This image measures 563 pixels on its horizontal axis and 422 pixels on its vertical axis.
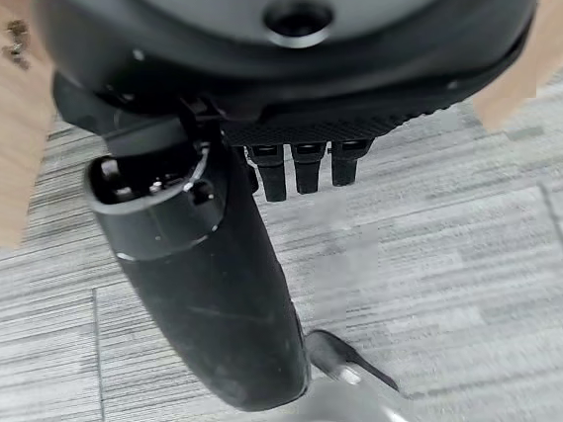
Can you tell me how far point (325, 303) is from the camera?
1.636 ft

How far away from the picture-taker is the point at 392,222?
509mm

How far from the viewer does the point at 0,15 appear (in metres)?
0.520

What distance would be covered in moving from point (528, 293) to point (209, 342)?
55.4 cm

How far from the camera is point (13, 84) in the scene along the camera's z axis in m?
0.547

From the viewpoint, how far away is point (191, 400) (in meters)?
0.503

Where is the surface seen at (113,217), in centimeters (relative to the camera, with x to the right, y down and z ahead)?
(-3.5, 0.1, 6.2)

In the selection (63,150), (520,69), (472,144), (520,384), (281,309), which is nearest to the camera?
(281,309)

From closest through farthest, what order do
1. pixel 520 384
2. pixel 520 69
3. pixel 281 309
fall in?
pixel 281 309 < pixel 520 69 < pixel 520 384

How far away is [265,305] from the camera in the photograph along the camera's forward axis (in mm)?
84

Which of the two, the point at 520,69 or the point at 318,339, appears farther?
the point at 318,339

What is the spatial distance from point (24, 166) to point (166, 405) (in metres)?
0.520

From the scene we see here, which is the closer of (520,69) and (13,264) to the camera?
(520,69)

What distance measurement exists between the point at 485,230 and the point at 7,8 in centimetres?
91.3

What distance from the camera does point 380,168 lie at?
1.745 ft

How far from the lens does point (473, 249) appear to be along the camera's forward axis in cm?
48.0

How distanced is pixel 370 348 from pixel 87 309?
1.711ft

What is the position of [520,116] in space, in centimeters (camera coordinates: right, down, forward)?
(40.8, -16.2, 51.0)

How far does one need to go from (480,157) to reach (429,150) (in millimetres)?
81

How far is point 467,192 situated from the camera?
19.68 inches

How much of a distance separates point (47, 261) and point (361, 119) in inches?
28.79

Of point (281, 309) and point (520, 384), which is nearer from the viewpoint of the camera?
point (281, 309)

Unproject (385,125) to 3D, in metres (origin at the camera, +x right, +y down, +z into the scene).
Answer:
(0.025, -0.021, 0.072)
